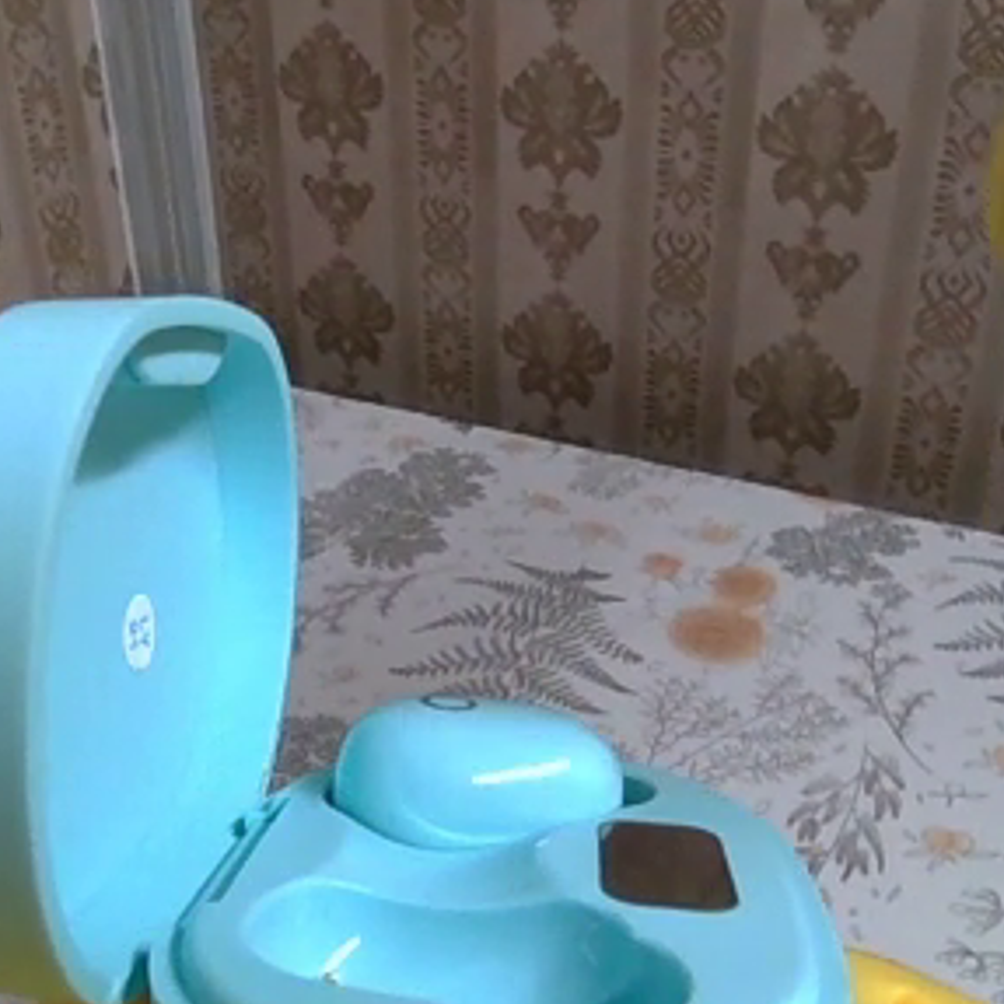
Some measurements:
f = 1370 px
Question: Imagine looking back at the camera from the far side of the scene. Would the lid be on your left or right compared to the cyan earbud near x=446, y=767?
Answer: right

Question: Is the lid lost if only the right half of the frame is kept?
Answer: yes

